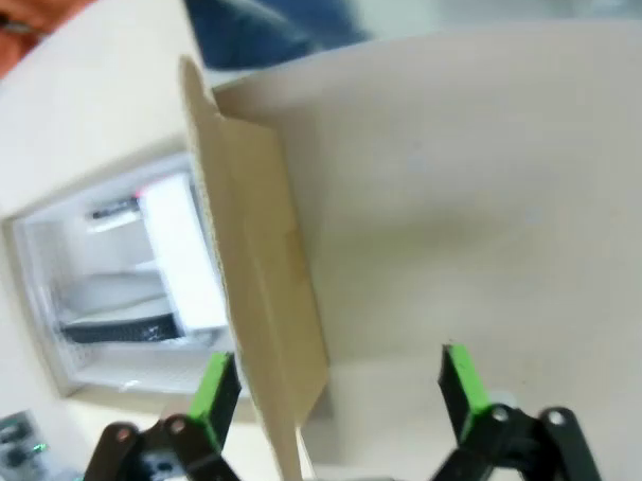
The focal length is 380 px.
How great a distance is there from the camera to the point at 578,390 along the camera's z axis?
1.004ft

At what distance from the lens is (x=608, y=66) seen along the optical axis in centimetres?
24.8

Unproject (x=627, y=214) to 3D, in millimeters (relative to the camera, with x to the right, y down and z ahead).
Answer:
(278, -26, 268)

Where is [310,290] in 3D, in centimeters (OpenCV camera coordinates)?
(-1.0, 4.8, 36.5)

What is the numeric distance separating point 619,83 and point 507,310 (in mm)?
240

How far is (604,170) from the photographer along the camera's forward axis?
26.9 cm

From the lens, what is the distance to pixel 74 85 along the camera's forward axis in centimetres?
26.2

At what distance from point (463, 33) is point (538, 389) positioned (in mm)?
344

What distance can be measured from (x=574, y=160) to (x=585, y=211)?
4.6cm

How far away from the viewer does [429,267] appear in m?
0.332

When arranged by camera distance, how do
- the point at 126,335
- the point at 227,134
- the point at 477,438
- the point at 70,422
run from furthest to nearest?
1. the point at 70,422
2. the point at 126,335
3. the point at 227,134
4. the point at 477,438

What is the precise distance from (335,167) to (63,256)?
394mm

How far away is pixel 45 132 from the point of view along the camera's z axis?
0.961 ft

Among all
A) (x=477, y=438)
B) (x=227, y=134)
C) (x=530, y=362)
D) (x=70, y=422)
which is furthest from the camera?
(x=70, y=422)

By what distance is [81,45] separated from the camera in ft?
0.800

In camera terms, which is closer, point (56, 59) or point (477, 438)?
point (477, 438)

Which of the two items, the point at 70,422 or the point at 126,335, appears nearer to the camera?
the point at 126,335

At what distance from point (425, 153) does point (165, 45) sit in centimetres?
22.5

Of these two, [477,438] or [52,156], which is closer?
[477,438]

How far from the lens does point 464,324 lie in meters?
0.331

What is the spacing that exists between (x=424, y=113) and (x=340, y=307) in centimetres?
19.5

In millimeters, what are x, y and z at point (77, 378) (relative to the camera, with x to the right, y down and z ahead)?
(-331, 185, 422)

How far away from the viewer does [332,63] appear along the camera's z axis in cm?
31.9
